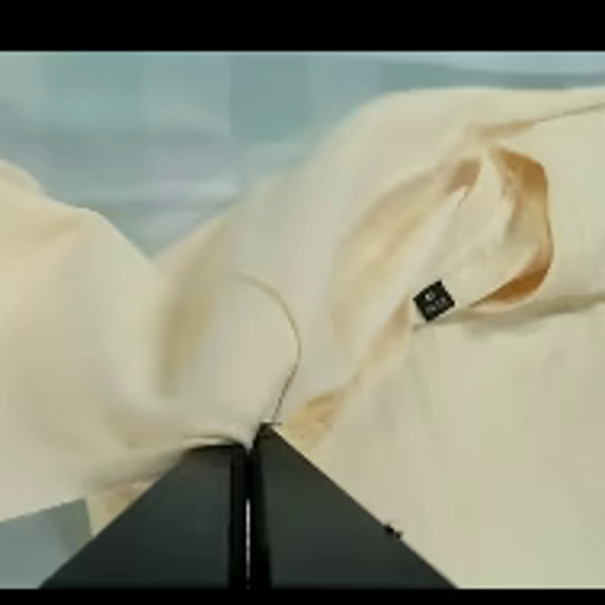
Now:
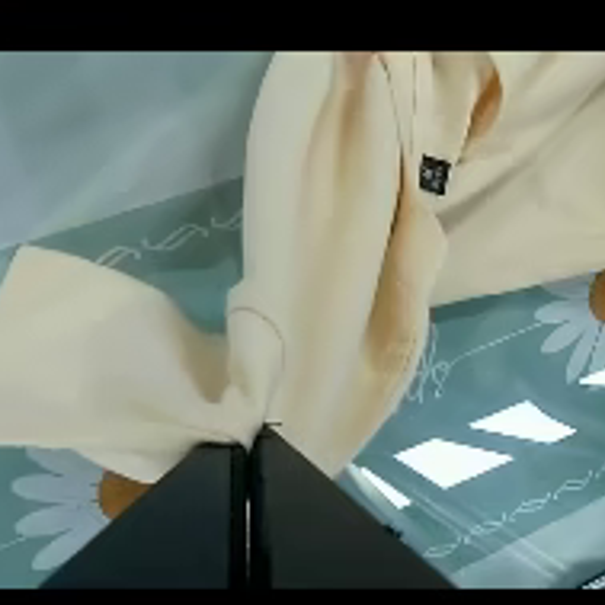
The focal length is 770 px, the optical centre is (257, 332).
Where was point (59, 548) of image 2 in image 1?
out of view
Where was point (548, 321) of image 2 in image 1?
out of view
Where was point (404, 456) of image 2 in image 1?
out of view
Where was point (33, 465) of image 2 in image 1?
out of view
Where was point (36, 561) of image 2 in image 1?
out of view
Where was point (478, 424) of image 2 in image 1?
out of view
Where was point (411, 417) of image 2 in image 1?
out of view
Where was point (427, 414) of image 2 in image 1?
out of view
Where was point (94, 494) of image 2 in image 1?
out of view
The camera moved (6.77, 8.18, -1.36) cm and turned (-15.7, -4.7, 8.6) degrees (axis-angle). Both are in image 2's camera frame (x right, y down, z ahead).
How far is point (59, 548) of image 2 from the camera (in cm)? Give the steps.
Match in image 1: out of view, so can't triangulate
Depth by eye ≈ 37.2 cm
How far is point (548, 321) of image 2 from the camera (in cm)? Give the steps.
Match in image 1: out of view, so can't triangulate
Depth by eye ≈ 46.1 cm
